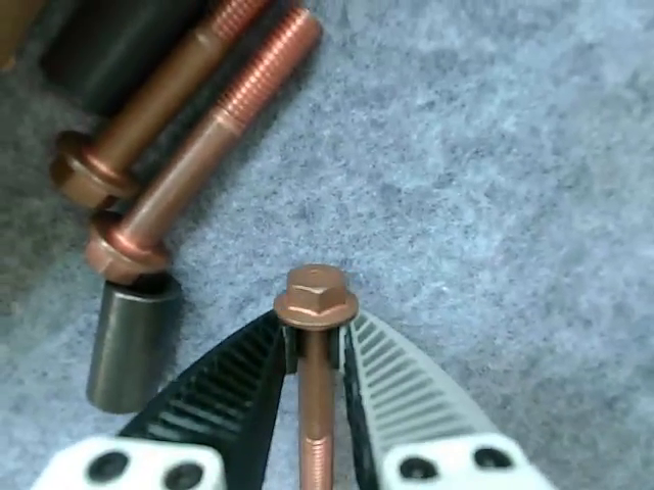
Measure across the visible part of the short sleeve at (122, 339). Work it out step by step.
True span ≈ 1.8 cm
Endpoints: (95, 335), (171, 348)
Span in the image = √((171 − 95)² + (348 − 335)²) = 77 px
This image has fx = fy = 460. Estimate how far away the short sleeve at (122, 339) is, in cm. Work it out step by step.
Distance from the camera = focal length × true span / span in the image = 460 × 1.8 / 77 = 10.8 cm
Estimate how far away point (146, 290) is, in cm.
10.6
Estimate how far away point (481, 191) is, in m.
0.108
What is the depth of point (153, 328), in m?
0.107
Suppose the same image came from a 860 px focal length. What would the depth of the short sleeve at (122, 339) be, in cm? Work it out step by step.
Distance from the camera = focal length × true span / span in the image = 860 × 1.8 / 77 = 20.1 cm
